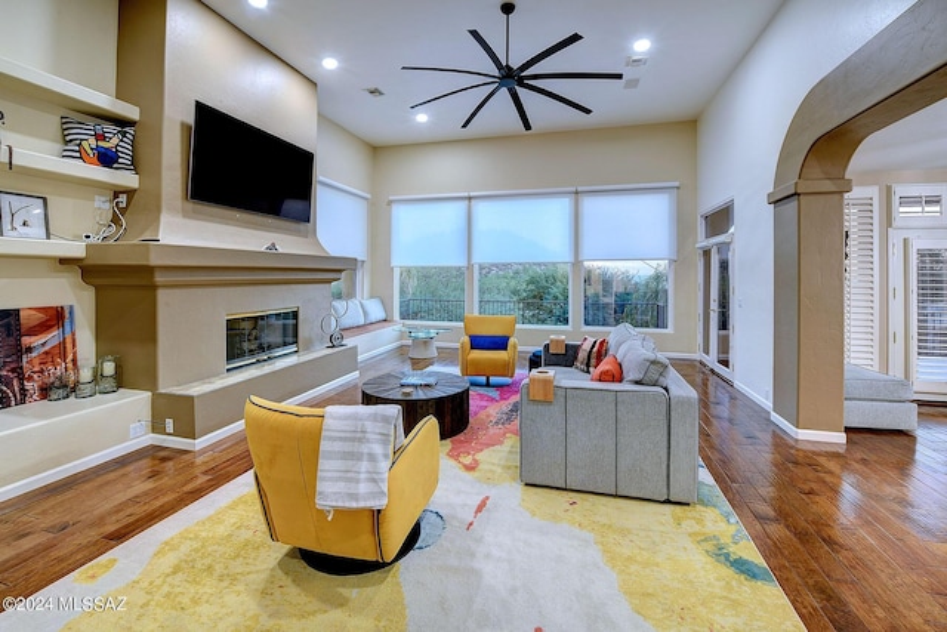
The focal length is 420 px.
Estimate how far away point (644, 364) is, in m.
2.807
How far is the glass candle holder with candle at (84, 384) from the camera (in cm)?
338.5
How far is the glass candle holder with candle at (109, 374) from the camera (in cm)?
347.9
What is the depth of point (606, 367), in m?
3.105
